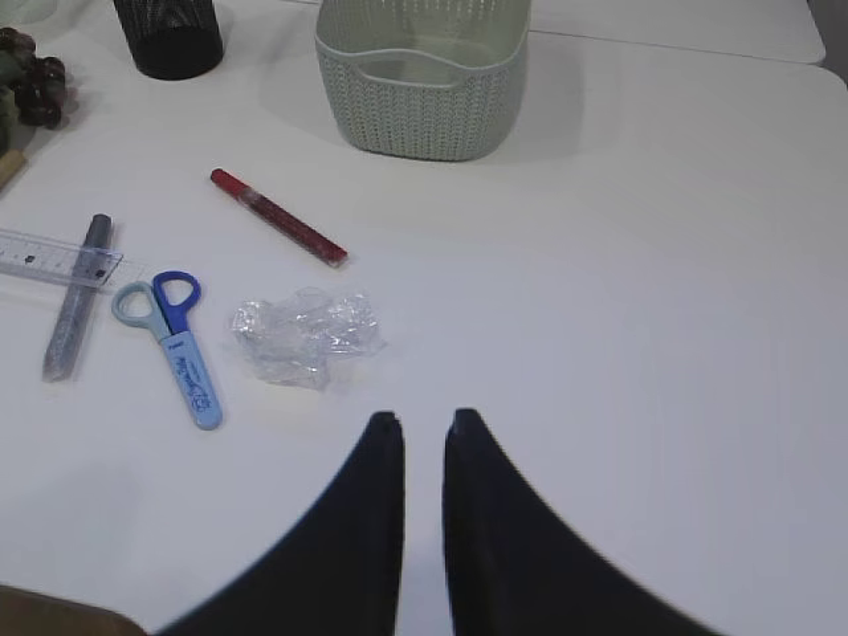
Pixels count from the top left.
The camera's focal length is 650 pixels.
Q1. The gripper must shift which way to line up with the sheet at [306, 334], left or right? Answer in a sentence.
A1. I'm going with left.

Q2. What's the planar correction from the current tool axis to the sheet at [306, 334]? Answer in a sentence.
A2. It's 2.7 in to the left and 4.8 in down.

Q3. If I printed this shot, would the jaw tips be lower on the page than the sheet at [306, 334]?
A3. Yes.

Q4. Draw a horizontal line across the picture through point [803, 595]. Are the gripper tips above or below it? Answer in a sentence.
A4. The gripper tips appear above point [803, 595] in the picture.

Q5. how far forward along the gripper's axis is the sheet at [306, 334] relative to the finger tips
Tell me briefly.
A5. 10.5 in.

